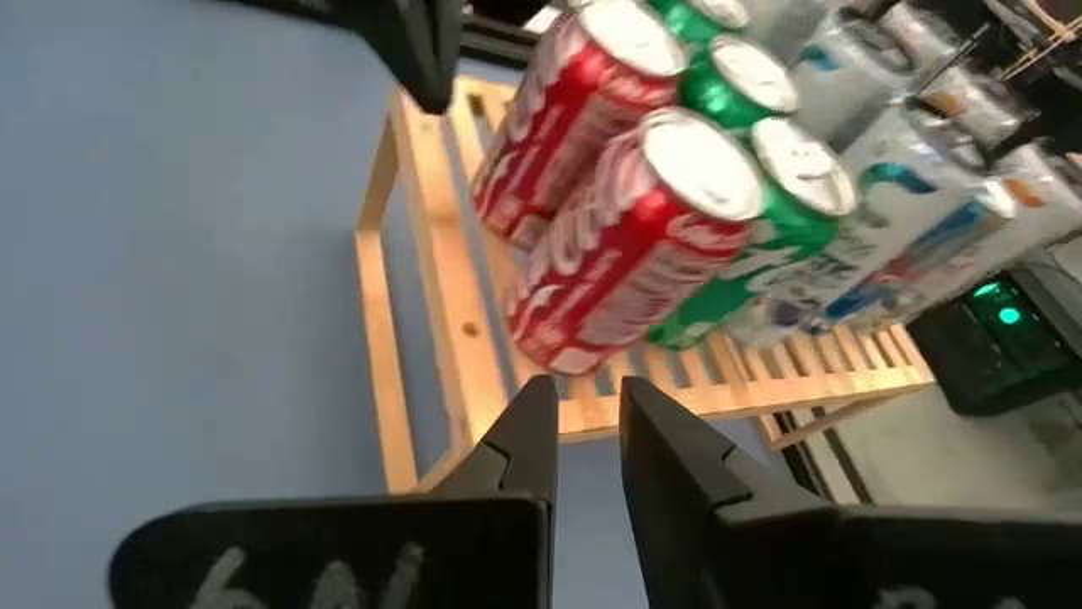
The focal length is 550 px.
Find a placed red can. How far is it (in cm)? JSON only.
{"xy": [648, 230], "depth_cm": 19.0}
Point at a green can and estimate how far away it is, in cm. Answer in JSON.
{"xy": [808, 192], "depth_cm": 22.5}
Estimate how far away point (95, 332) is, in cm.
33.3
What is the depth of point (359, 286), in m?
0.443
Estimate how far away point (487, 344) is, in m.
0.266
